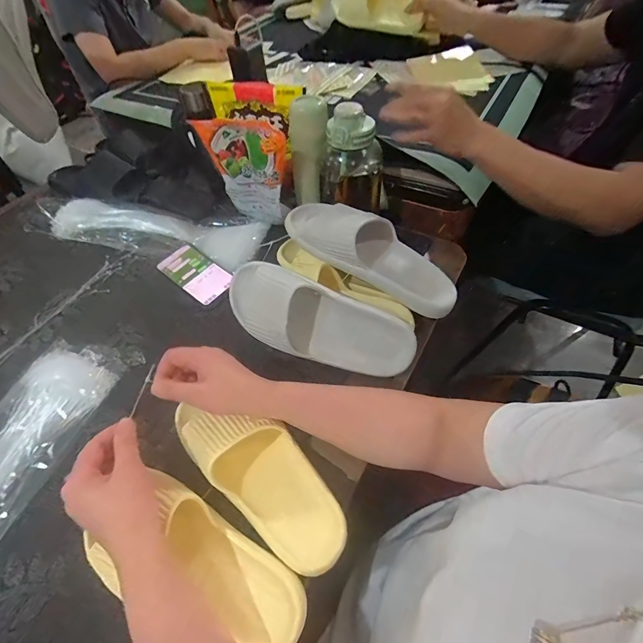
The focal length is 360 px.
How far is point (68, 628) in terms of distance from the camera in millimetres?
352

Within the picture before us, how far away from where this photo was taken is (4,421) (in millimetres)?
461

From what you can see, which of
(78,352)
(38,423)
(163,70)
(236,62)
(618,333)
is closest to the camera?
(38,423)

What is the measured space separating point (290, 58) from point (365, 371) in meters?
0.99

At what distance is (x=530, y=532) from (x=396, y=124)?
1.744ft

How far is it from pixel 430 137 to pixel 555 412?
425mm

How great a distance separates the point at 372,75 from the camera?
0.86 m

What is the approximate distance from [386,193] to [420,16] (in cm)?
54.5

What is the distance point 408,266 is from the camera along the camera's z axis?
556 millimetres

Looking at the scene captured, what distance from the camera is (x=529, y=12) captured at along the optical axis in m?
0.98

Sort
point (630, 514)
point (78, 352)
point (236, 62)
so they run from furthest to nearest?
1. point (236, 62)
2. point (78, 352)
3. point (630, 514)

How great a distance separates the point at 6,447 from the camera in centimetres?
43.5

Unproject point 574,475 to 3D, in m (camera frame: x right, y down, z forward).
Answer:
(0.188, 0.114, 0.266)

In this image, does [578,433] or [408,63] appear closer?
[578,433]

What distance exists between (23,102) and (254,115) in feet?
1.58

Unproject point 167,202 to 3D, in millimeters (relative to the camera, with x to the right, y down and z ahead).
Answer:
(-343, -266, 793)

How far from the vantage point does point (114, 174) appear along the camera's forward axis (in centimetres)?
80.8

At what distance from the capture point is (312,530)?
0.37 metres

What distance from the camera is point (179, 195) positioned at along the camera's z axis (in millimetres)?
794

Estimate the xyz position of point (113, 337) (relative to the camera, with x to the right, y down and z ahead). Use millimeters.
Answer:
(-327, 24, 558)

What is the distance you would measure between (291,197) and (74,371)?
484mm

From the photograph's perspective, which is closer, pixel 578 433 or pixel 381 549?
pixel 578 433

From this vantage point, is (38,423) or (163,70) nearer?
(38,423)
